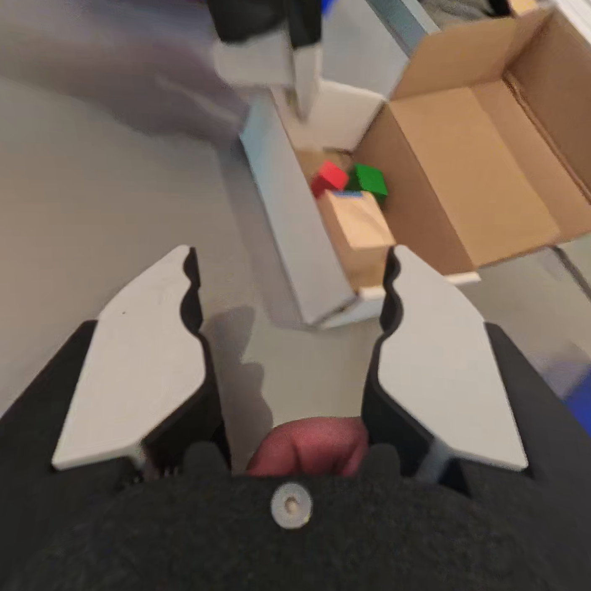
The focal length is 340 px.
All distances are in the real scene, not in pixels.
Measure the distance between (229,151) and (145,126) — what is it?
55mm

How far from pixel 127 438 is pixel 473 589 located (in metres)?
0.06

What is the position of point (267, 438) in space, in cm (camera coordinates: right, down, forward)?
(-0.9, 4.5, 11.3)

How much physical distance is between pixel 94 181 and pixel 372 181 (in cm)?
18.3

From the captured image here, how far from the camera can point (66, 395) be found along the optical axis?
0.07 metres

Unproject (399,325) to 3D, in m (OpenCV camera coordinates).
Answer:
(0.027, 0.007, 0.088)

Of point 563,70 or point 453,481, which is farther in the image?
point 563,70

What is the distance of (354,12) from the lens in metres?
0.42

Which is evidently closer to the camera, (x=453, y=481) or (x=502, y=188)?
(x=453, y=481)

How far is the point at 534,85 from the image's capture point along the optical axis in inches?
9.27

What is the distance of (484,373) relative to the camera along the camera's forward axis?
7.5cm

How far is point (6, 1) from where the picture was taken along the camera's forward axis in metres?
0.20

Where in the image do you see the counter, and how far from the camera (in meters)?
(24,217), 0.159 meters

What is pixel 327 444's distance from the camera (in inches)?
3.92

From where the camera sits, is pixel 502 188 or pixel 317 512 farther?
pixel 502 188

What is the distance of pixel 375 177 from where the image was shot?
25.1cm

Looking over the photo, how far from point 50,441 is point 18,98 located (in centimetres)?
20.8

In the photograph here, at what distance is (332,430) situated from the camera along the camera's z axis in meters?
0.10
